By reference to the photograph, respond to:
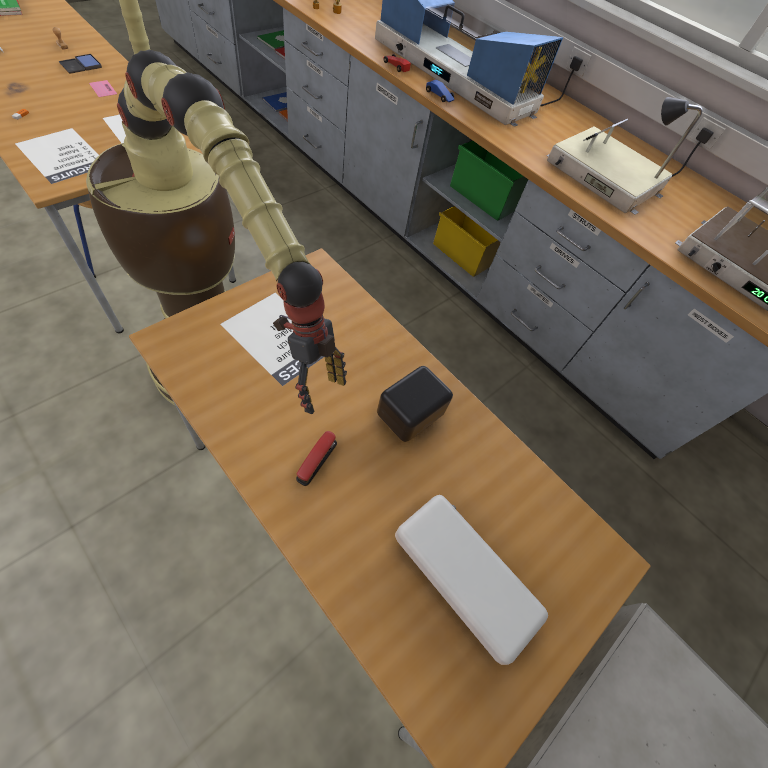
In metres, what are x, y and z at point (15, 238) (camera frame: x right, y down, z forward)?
(-1.998, -0.789, 2.436)

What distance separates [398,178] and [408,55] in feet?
1.80

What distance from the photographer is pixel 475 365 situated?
2388mm

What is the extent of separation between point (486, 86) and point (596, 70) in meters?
0.54

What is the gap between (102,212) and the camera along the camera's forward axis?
50.36 inches

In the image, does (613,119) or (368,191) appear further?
(368,191)

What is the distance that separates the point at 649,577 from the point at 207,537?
1.83 m

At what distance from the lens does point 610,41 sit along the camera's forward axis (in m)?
2.00

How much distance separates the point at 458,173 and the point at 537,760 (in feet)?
7.55

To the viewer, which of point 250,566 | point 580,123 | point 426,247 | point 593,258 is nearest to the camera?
point 250,566

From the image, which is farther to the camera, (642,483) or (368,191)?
(368,191)

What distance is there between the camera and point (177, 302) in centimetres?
164.2

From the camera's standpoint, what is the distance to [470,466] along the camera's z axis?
1230mm

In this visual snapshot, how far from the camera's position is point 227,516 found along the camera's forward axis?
5.929 feet

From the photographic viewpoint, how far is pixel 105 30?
378.0cm

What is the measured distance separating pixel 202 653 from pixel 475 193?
230.5 centimetres

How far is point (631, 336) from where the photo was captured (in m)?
1.89

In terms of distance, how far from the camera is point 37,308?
2216mm

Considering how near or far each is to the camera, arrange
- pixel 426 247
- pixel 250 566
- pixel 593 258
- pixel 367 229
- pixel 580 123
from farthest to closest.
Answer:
pixel 367 229 → pixel 426 247 → pixel 580 123 → pixel 593 258 → pixel 250 566

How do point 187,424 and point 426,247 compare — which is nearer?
point 187,424

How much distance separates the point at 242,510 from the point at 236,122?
2.90m

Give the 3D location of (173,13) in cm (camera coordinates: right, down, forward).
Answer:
(-160.6, -282.7, 342.9)

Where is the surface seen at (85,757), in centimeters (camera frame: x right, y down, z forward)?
(-91.2, 114.1, 137.3)
